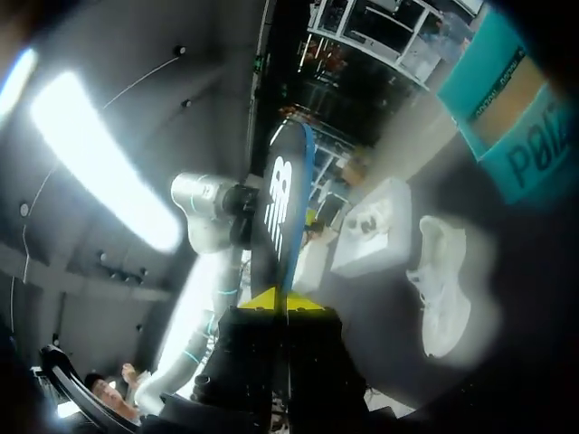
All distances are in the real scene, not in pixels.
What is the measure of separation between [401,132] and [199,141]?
11.329 feet

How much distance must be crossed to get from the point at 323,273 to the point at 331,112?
3.89 meters

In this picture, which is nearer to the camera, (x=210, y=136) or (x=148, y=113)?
(x=148, y=113)

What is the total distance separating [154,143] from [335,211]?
103.90 inches

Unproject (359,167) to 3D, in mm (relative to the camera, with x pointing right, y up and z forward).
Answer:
(1387, 940, 3206)

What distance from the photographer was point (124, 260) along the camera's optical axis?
8.283 ft

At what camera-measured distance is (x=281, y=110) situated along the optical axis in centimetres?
318.4

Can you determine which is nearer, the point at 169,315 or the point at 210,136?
the point at 210,136

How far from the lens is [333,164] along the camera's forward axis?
12.968 ft

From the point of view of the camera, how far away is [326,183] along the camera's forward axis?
159.28 inches

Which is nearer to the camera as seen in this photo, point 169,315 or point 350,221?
point 350,221

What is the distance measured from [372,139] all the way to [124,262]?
17.730 ft

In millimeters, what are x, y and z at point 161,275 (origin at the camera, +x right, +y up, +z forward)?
(-3094, -1423, 3992)

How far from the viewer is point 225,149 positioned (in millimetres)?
4104

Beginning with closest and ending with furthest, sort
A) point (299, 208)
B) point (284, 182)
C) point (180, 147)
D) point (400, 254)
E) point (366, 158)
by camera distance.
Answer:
point (299, 208) < point (284, 182) < point (400, 254) < point (180, 147) < point (366, 158)

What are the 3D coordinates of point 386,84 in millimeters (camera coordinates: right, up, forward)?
(2042, 2665, 2663)

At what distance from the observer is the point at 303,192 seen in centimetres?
10.3

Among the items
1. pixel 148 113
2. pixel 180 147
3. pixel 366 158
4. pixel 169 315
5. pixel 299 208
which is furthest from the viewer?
pixel 169 315

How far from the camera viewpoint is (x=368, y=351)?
0.42 metres

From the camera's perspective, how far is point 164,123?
6.926 ft

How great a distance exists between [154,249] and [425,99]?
552.5 cm

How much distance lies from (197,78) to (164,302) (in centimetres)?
501.7

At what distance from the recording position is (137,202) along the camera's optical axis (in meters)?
1.30
